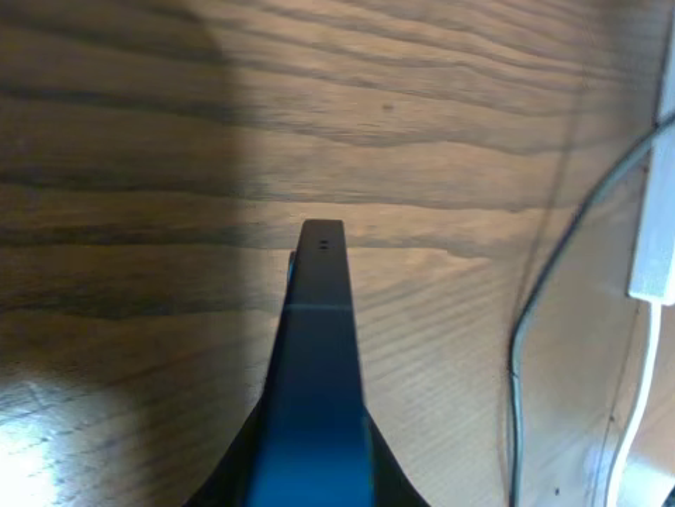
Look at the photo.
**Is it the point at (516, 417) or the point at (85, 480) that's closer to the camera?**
The point at (85, 480).

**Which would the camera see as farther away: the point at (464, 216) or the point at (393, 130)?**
The point at (464, 216).

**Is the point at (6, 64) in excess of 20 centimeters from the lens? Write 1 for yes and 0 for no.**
0

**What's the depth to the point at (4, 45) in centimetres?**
7.9 centimeters.

